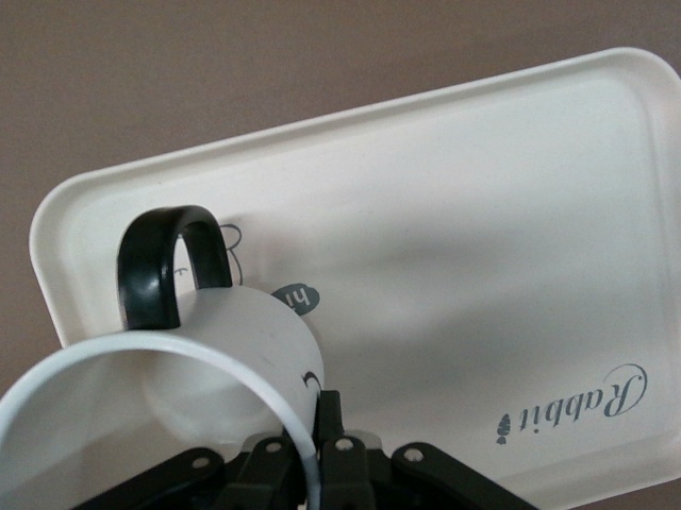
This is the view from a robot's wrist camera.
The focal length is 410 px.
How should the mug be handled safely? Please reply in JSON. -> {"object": "mug", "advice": ["Hold it firmly by the handle or the wall", "Avoid squeezing the rim too hard", "Set it down gently on a flat surface"]}
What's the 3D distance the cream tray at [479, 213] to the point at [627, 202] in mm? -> 75
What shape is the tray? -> It is a rectangle with rounded corners.
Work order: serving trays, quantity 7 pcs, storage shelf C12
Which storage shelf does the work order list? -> Shelf C12
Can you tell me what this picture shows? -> A black gripper is at the rim of a white mug with a black handle, above a pale tray printed with the word "Rabbit" on a brownish surface.
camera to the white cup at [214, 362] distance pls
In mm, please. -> 109
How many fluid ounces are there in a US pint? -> There are 16 US fluid ounces in a US pint.
